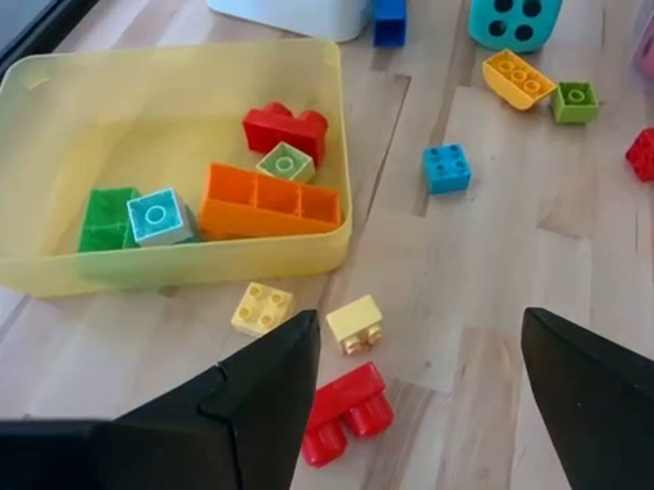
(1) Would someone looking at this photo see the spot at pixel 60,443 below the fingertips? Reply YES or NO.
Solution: YES
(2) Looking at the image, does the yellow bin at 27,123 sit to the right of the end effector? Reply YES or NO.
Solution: NO
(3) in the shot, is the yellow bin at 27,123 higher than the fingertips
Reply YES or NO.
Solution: YES
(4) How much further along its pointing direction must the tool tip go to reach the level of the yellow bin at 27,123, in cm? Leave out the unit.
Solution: 27.6
